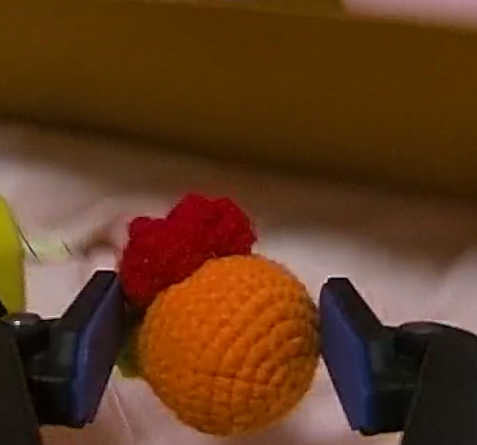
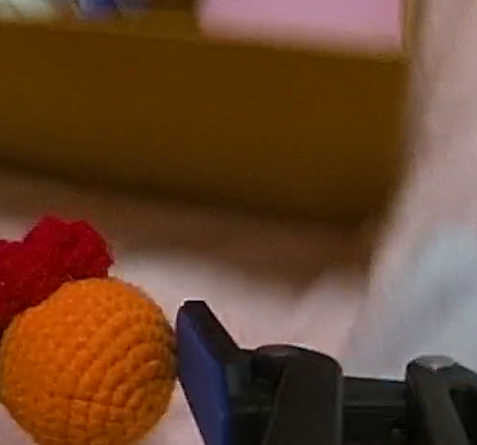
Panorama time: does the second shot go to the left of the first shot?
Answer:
no
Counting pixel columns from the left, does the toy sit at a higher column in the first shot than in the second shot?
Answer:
yes
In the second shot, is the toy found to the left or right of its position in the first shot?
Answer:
left
